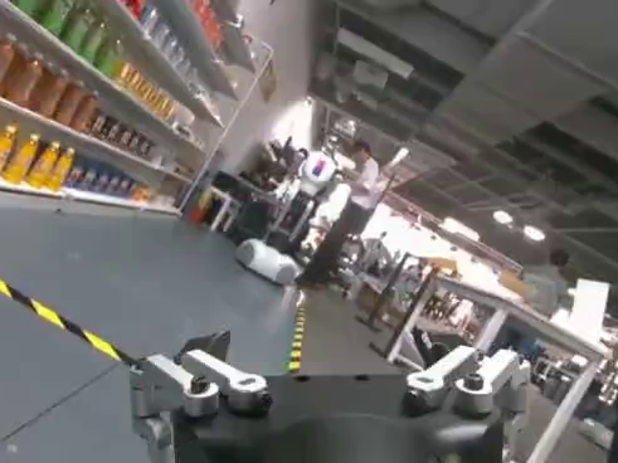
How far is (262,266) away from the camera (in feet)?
13.103

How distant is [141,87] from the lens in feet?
8.211

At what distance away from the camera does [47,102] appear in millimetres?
1783

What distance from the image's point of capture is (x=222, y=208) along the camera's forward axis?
5409mm

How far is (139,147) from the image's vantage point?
3.061m
